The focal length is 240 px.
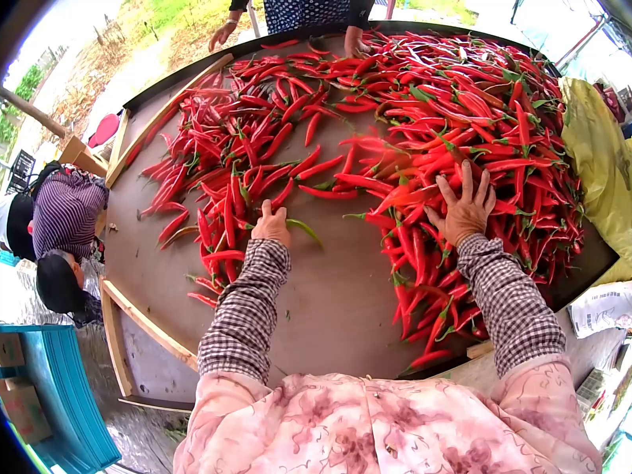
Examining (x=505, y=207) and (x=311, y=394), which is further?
(x=505, y=207)

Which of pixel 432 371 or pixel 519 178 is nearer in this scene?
pixel 519 178

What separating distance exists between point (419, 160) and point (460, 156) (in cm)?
10.2

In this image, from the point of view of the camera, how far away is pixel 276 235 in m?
0.461

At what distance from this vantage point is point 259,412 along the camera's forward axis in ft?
0.657

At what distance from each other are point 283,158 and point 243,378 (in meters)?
0.498

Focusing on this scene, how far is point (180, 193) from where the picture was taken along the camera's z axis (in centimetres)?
59.2

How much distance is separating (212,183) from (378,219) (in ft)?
1.406

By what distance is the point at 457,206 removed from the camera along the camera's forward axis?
1.245 ft

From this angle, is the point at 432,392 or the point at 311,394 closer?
the point at 432,392

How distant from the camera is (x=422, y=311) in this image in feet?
1.523

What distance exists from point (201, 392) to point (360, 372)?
387 millimetres

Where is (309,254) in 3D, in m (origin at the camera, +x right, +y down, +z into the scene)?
(-0.015, 0.039, 0.531)

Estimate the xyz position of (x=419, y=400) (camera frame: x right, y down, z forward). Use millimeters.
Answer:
(106, 174, 198)

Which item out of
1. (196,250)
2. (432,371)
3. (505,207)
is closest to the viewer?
(505,207)

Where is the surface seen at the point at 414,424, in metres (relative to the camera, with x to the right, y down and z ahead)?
(0.086, 0.170, 0.158)

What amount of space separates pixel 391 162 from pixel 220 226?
0.417 meters

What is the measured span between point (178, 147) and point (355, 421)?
0.738 m

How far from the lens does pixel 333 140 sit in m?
0.581

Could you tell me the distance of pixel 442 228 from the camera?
0.409 m

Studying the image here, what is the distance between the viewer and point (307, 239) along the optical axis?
53.6 centimetres

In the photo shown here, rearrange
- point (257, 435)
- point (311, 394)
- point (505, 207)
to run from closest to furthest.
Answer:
1. point (257, 435)
2. point (311, 394)
3. point (505, 207)

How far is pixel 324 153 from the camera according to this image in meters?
0.583
